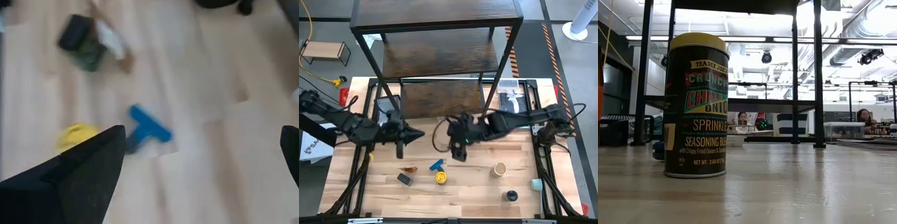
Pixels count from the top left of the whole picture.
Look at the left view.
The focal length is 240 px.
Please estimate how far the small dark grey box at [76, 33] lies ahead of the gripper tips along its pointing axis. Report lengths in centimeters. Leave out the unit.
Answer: 24.4
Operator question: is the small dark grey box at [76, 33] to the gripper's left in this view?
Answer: yes
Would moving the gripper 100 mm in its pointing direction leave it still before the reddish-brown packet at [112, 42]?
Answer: yes
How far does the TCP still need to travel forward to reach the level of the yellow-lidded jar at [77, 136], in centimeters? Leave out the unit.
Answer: 12.9
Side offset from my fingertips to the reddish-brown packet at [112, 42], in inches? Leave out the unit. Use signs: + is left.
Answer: 4.3
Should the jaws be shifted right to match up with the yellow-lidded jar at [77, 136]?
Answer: no
